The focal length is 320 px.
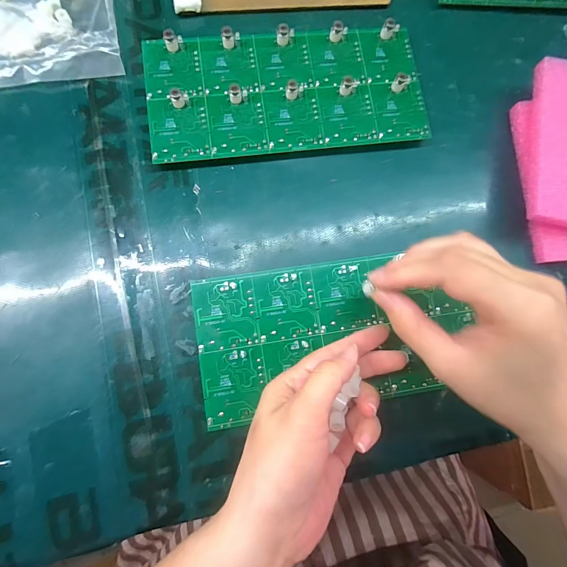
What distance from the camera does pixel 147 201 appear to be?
24.9cm

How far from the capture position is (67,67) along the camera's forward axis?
0.249m

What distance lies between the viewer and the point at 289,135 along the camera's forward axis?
25.6 centimetres

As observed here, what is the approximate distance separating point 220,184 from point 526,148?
25.9 cm

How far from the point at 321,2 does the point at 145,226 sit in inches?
10.04

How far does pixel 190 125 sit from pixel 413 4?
0.238 metres

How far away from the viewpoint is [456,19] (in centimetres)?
29.9

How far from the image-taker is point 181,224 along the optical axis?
24.9cm

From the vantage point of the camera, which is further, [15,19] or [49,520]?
[15,19]

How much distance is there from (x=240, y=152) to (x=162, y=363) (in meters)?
0.174

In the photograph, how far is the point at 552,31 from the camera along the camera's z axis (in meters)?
0.301

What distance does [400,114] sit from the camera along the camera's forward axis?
26.6 cm

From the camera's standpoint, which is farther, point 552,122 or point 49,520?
point 552,122

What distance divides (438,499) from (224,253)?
0.291 m

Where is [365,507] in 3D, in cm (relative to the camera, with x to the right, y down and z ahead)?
(7.1, 19.5, 27.6)

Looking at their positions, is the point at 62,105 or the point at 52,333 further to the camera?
the point at 62,105

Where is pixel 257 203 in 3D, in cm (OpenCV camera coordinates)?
(-2.1, -6.5, 25.7)

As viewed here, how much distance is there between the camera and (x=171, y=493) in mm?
225

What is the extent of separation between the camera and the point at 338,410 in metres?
0.195

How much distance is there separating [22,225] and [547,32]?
1.613 feet

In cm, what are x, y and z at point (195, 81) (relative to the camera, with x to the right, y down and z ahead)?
(-7.1, -16.2, 25.5)
